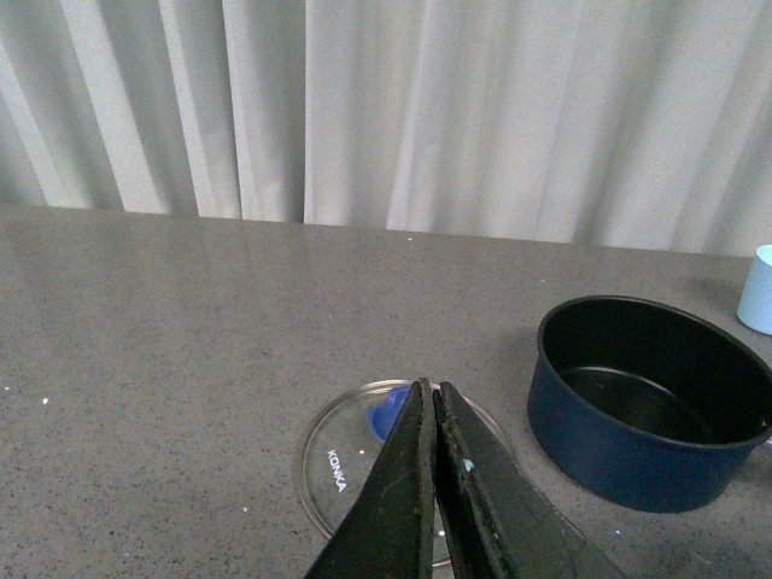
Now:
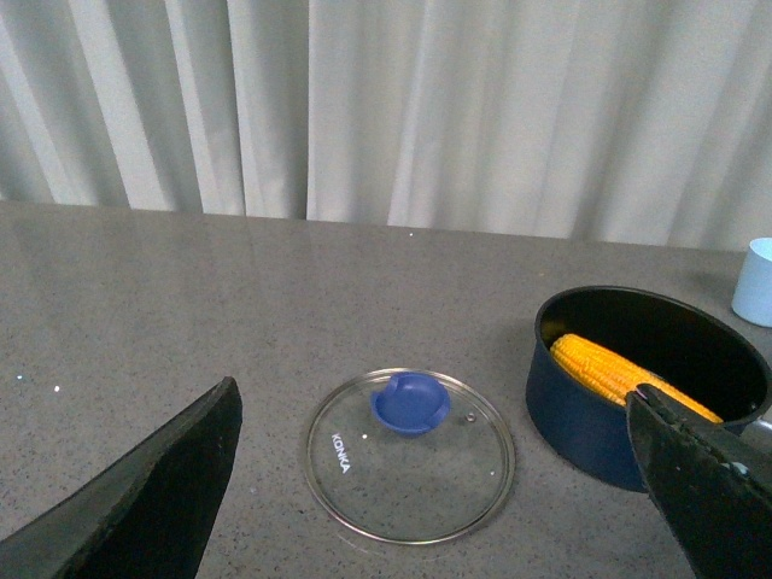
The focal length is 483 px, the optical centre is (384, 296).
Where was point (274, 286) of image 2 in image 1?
[270, 292]
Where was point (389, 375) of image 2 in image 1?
[387, 387]
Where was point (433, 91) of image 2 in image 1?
[433, 93]
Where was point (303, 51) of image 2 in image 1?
[300, 52]
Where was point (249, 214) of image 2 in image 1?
[245, 217]
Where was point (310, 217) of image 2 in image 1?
[307, 221]
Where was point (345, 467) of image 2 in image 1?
[341, 485]
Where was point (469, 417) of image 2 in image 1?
hidden
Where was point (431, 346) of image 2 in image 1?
[430, 356]
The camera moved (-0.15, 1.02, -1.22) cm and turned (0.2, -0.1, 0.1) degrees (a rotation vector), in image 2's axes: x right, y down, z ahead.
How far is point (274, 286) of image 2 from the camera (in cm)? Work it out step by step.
Same point in image 1: (270, 292)
Lens distortion: small
Without the rotation = (270, 292) rotated by (-0.2, 0.1, -0.1) degrees = (271, 294)
Shift in y = 294 − 286 = 8 px, too small to triangulate
Depth by eye ≈ 60.6 cm
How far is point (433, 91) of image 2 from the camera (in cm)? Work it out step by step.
Same point in image 1: (433, 93)
Lens distortion: small
Without the rotation = (433, 93) rotated by (-0.2, 0.1, -0.1) degrees = (433, 95)
Shift in y = 95 − 91 = 4 px, too small to triangulate
Depth by eye ≈ 63.4 cm
